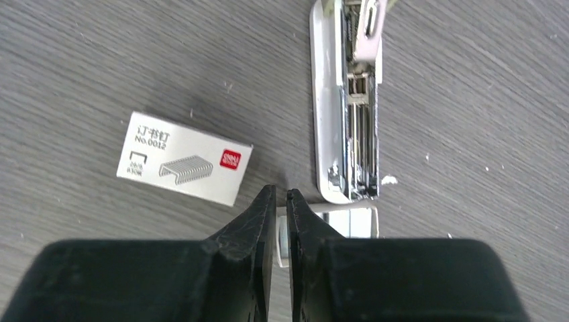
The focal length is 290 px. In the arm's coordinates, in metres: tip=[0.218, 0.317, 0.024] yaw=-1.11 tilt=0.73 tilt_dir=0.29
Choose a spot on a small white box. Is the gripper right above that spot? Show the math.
Small white box: pixel (178, 159)
Where the gripper would land: (277, 189)
Gap right in the picture ≈ -0.047 m
Gap up in the picture ≈ 0.021 m
Picture right, in the arm's axes = (cos(yaw), sin(yaw)) = (cos(-1.11), sin(-1.11)) = (0.445, -0.896)
Picture up, in the arm's axes = (-sin(yaw), cos(yaw)) = (0.896, 0.445)
Move = gap right × picture right + gap up × picture up = -0.047 × (0.445, -0.896) + 0.021 × (0.896, 0.445) = (-0.002, 0.051) m
Target = tip + move = (0.218, 0.317) + (-0.002, 0.051) = (0.216, 0.368) m
Distance to move = √((-0.002)² + 0.051²) = 0.051 m
Lined up (within 0.02 m)? 0.051 ≥ 0.02, so no
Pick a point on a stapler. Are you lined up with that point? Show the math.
Stapler: pixel (346, 20)
Where the gripper would land: (277, 189)
Gap right in the picture ≈ 0.026 m
Gap up in the picture ≈ 0.079 m
Picture right, in the arm's axes = (cos(yaw), sin(yaw)) = (cos(-1.11), sin(-1.11)) = (0.445, -0.896)
Picture up, in the arm's axes = (-sin(yaw), cos(yaw)) = (0.896, 0.445)
Move = gap right × picture right + gap up × picture up = 0.026 × (0.445, -0.896) + 0.079 × (0.896, 0.445) = (0.082, 0.012) m
Target = tip + move = (0.218, 0.317) + (0.082, 0.012) = (0.300, 0.329) m
Distance to move = √(0.082² + 0.012²) = 0.083 m
Lined up (within 0.02 m)? 0.083 ≥ 0.02, so no
